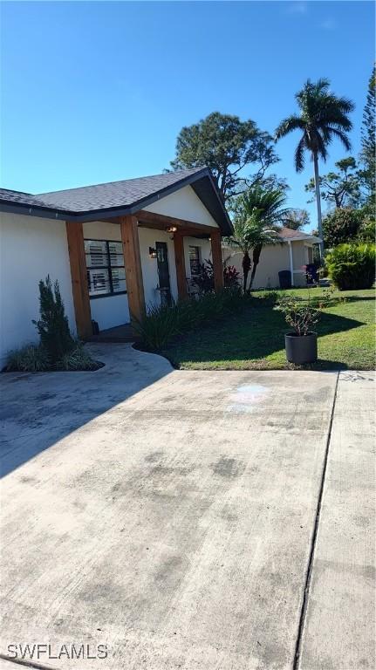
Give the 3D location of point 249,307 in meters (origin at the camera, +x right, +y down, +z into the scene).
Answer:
(2.03, -0.90, 14.70)

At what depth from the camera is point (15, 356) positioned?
25.2 feet

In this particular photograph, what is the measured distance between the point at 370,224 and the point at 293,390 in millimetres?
25844

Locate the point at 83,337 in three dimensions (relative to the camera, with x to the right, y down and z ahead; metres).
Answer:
(-2.26, 0.05, 9.69)

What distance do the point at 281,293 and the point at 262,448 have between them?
15.1 m

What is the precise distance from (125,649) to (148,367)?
532 cm

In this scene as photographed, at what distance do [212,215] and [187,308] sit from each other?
5.30 meters

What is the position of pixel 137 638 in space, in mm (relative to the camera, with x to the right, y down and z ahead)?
(-217, 1301, 1928)

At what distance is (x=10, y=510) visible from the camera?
9.96ft

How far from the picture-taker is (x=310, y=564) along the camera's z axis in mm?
2322

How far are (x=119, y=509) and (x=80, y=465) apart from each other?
815 millimetres

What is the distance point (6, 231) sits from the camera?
781 centimetres

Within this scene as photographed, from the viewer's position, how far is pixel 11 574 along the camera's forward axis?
7.83 ft

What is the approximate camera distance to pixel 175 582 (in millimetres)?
2252

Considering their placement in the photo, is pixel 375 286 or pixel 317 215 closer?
pixel 375 286

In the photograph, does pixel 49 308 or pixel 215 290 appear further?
pixel 215 290

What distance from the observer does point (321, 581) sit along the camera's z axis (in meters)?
2.20

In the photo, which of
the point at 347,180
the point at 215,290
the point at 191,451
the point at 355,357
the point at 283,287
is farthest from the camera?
the point at 347,180

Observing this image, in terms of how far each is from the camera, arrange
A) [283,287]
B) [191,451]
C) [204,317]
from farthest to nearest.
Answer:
[283,287] → [204,317] → [191,451]

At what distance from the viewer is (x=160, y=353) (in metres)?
8.12

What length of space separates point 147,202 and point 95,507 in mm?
7278

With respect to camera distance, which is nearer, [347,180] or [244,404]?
[244,404]

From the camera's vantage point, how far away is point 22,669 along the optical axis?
1837 mm
